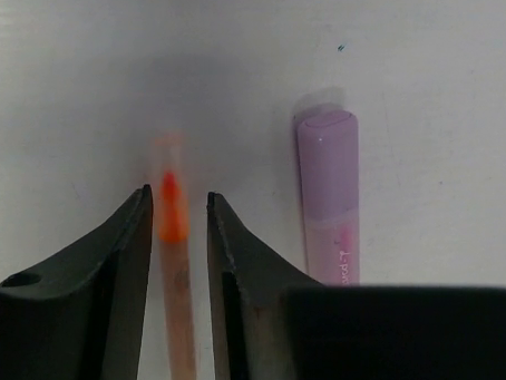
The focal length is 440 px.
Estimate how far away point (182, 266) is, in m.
0.176
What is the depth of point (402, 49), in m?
0.176
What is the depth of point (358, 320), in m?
0.033
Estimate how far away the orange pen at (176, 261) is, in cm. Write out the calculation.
Real span ≈ 1.1 cm
Opposite edges: (160, 262), (188, 261)
Span in the image = √((188 − 160)² + (262 − 261)²) = 28 px
Depth = focal length × real span / span in the image = 440 × 1.1 / 28 = 17.3 cm
